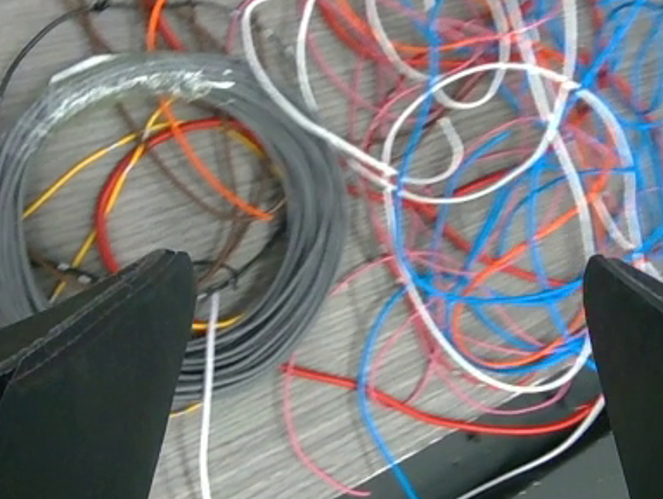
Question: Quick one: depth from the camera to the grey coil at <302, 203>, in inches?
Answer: 9.7in.

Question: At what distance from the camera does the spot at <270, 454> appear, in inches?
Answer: 10.4in.

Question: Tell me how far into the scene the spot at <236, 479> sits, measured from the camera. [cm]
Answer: 25.9cm.

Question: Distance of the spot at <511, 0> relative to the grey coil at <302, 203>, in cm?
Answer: 13.5cm.

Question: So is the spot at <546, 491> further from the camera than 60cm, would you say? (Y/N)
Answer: N.

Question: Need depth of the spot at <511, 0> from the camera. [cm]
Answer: 28.6cm.

